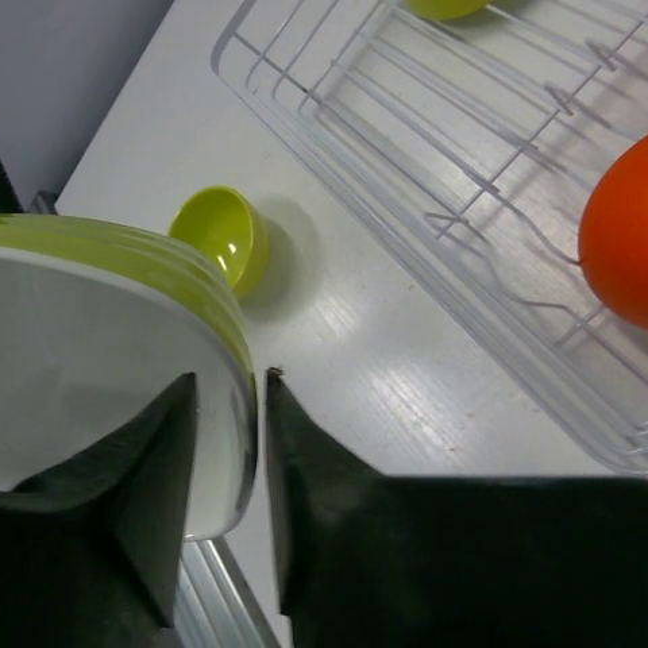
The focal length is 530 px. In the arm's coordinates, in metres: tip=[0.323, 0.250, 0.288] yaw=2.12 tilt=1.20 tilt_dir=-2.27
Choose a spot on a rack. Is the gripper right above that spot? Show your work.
Rack: at (463, 135)
Where the gripper would land: (504, 415)
Error right in the picture: about -0.007 m
Error up in the picture: about 0.208 m
Picture right, in the arm's axes = (cos(yaw), sin(yaw)) = (cos(2.12), sin(2.12)) = (-0.522, 0.853)
Picture up, in the arm's axes = (-sin(yaw), cos(yaw)) = (-0.853, -0.522)
Move = error right * picture right + error up * picture up = -0.007 * (-0.522, 0.853) + 0.208 * (-0.853, -0.522) = (-0.174, -0.115) m
Target = tip + move = (0.323, 0.250) + (-0.174, -0.115) = (0.149, 0.135) m
Distance to move = sqrt((-0.174)^2 + (-0.115)^2) = 0.209 m
Lined up (within 0.02 m)? 0.209 >= 0.02, so no
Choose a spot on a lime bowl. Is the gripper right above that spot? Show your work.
Lime bowl: at (215, 222)
Where the gripper would land: (504, 415)
Error right in the picture: about -0.236 m
Error up in the picture: about 0.190 m
Picture right, in the arm's axes = (cos(yaw), sin(yaw)) = (cos(2.12), sin(2.12)) = (-0.522, 0.853)
Picture up, in the arm's axes = (-sin(yaw), cos(yaw)) = (-0.853, -0.522)
Move = error right * picture right + error up * picture up = -0.236 * (-0.522, 0.853) + 0.190 * (-0.853, -0.522) = (-0.039, -0.300) m
Target = tip + move = (0.323, 0.250) + (-0.039, -0.300) = (0.284, -0.050) m
Distance to move = sqrt((-0.039)^2 + (-0.300)^2) = 0.303 m
Lined up (within 0.02 m)? 0.303 >= 0.02, so no
